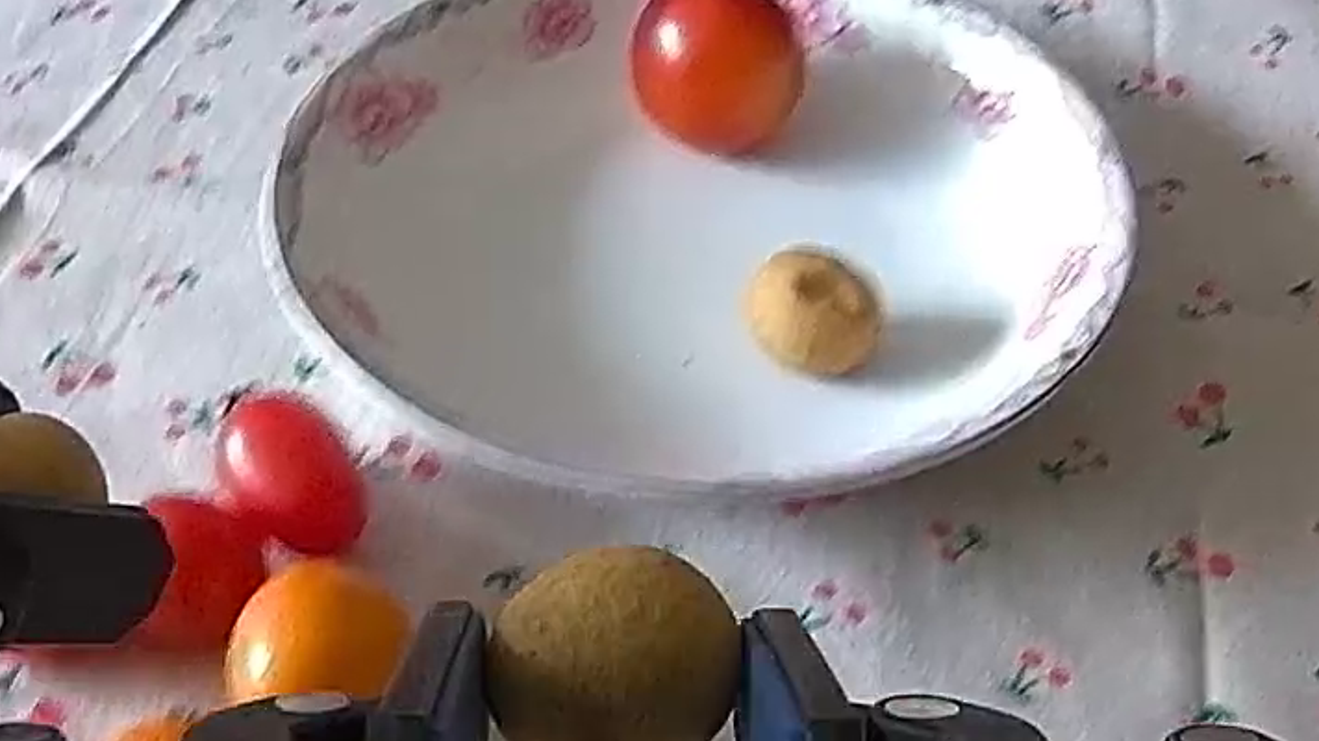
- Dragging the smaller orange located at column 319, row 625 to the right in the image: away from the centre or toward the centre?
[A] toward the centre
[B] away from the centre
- A
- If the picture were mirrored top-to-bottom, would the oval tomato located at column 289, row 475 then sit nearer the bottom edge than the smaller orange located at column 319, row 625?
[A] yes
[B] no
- A
